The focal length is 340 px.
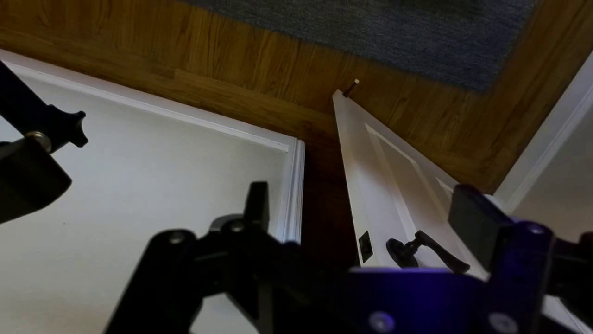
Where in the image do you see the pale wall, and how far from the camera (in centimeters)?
[176,167], 107.2 centimeters

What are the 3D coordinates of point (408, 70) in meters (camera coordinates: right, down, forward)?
(0.459, -0.404, 1.413)

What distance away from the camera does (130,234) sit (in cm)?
77.6

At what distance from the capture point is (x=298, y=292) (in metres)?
0.081

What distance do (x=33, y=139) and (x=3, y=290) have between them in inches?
22.97

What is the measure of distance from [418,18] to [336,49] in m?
0.329

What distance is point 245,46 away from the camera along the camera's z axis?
4.555 ft

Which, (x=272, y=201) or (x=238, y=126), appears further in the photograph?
(x=238, y=126)

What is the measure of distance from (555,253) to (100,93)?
1.556m

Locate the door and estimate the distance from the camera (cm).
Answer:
(370, 186), 76.3 cm

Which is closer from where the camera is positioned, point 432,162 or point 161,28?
point 161,28

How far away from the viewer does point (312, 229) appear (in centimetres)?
175.7

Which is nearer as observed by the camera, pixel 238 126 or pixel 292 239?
pixel 292 239

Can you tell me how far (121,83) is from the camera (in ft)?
4.856

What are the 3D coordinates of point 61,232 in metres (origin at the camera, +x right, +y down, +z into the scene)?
(-0.503, 0.137, 0.724)

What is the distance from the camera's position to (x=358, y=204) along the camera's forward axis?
0.670 meters

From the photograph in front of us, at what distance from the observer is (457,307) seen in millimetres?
83

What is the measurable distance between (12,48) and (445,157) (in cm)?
197.3

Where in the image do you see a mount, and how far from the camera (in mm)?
(32, 172), 181 mm

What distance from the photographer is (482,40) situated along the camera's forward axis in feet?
4.409

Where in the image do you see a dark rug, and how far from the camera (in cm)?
[417,37], 134.5 cm
